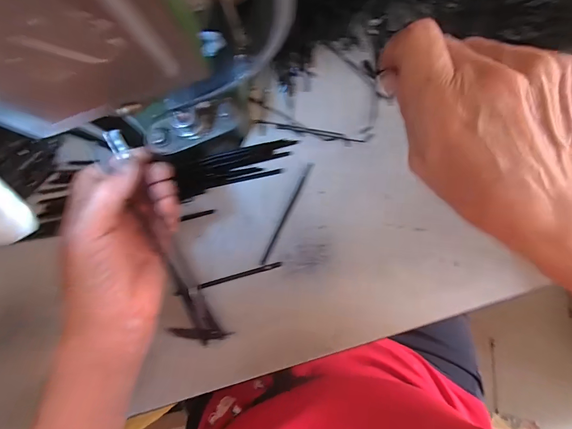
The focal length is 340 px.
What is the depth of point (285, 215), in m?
0.295
